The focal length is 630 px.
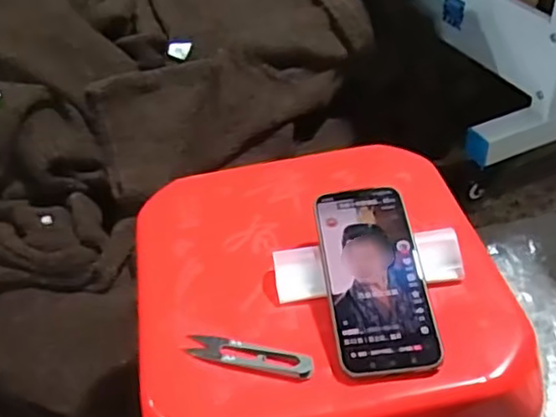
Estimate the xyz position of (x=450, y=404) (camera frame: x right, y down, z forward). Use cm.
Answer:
(12.4, 14.1, 45.8)

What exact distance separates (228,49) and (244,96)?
8.2cm

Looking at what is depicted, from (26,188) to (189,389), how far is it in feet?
1.845

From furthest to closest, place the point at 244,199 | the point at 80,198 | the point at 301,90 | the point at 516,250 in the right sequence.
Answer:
the point at 516,250, the point at 301,90, the point at 80,198, the point at 244,199

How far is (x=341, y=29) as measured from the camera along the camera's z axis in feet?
3.515

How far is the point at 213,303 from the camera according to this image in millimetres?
522

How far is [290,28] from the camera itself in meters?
1.044

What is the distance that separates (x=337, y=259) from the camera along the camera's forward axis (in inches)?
19.96

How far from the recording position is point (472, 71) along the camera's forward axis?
1.319 metres

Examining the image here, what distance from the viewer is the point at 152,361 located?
19.00 inches

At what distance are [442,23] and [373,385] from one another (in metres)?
1.184

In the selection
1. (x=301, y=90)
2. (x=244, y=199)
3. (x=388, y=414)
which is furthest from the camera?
(x=301, y=90)

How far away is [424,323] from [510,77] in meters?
0.996

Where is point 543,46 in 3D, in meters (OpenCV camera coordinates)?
(0.497, -0.305, 1.203)

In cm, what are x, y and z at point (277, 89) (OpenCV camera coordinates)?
(-0.1, -19.6, 103.2)

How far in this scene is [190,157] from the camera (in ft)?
3.152

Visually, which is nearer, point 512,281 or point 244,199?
point 244,199

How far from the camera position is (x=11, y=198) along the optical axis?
2.954ft

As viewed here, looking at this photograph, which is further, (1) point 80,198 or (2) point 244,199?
(1) point 80,198

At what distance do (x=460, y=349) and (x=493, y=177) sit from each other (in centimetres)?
92.4

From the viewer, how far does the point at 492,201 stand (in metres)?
1.323

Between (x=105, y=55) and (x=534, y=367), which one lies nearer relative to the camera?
(x=534, y=367)

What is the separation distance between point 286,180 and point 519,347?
0.266m
